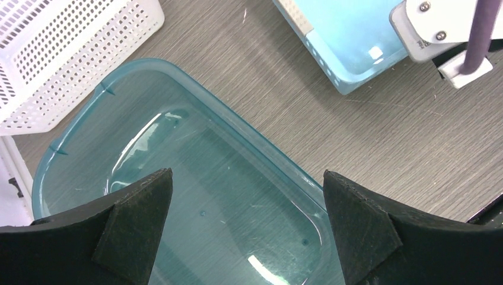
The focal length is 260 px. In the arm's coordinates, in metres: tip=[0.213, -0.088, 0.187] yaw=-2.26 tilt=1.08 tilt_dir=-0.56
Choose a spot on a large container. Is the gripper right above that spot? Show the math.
Large container: pixel (247, 236)
Going straight down, the gripper lands at: (284, 185)
Error right in the picture ≈ -0.048 m
Error up in the picture ≈ -0.061 m
Picture right, in the arm's axes = (cos(yaw), sin(yaw)) = (cos(-2.26), sin(-2.26)) = (-0.636, -0.772)
Picture up, in the arm's axes = (-sin(yaw), cos(yaw)) = (0.772, -0.636)
Move = error right × picture right + error up × picture up = -0.048 × (-0.636, -0.772) + (-0.061) × (0.772, -0.636) = (-0.017, 0.076) m
New position = tip + move = (0.213, -0.088) + (-0.017, 0.076) = (0.196, -0.012) m
Length of the move = √((-0.017)² + 0.076²) = 0.078 m
Lined up (within 0.02 m)? 0.078 ≥ 0.02, so no
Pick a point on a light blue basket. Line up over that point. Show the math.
Light blue basket: pixel (344, 31)
Going straight down, the gripper lands at: (284, 185)
Error right in the picture ≈ 0.085 m
Error up in the picture ≈ 0.196 m
Picture right, in the arm's axes = (cos(yaw), sin(yaw)) = (cos(-2.26), sin(-2.26)) = (-0.636, -0.772)
Picture up, in the arm's axes = (-sin(yaw), cos(yaw)) = (0.772, -0.636)
Move = error right × picture right + error up × picture up = 0.085 × (-0.636, -0.772) + 0.196 × (0.772, -0.636) = (0.097, -0.190) m
New position = tip + move = (0.213, -0.088) + (0.097, -0.190) = (0.310, -0.278) m
Length of the move = √(0.097² + (-0.190)²) = 0.213 m
Lined up before moving (within 0.02 m)? 0.213 ≥ 0.02, so no
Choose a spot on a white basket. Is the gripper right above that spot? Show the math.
White basket: pixel (89, 40)
Going straight down, the gripper lands at: (284, 185)
Error right in the picture ≈ -0.214 m
Error up in the picture ≈ 0.170 m
Picture right, in the arm's axes = (cos(yaw), sin(yaw)) = (cos(-2.26), sin(-2.26)) = (-0.636, -0.772)
Picture up, in the arm's axes = (-sin(yaw), cos(yaw)) = (0.772, -0.636)
Move = error right × picture right + error up × picture up = -0.214 × (-0.636, -0.772) + 0.170 × (0.772, -0.636) = (0.267, 0.057) m
New position = tip + move = (0.213, -0.088) + (0.267, 0.057) = (0.480, -0.031) m
Length of the move = √(0.267² + 0.057²) = 0.273 m
Lined up (within 0.02 m)? 0.273 ≥ 0.02, so no
